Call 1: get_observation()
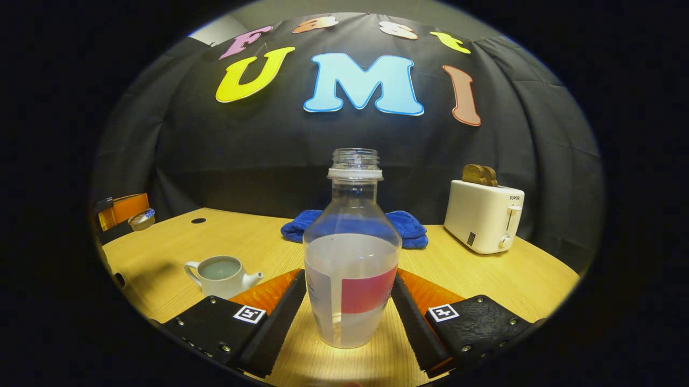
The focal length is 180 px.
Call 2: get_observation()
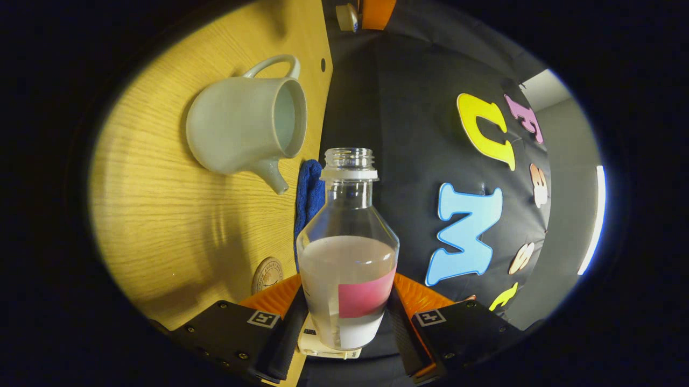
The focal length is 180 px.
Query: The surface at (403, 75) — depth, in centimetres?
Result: 40.9
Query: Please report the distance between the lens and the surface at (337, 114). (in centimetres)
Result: 43.9
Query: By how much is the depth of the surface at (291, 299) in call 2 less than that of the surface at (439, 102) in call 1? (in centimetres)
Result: 32.0
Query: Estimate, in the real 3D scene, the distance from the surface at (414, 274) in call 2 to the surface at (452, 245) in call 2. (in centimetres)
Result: 15.2
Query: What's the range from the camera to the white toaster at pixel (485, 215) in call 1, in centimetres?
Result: 25.0
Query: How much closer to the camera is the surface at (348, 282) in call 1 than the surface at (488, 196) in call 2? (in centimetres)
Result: 34.0
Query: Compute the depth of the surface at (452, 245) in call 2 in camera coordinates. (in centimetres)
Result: 42.2
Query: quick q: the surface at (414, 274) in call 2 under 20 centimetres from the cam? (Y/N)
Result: N.
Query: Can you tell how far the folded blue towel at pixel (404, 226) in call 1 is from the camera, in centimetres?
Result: 38.3
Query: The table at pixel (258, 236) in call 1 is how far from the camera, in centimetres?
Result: 36.3
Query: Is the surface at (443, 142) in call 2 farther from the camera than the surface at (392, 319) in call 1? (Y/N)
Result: Y.
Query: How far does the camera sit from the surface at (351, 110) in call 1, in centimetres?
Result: 41.6
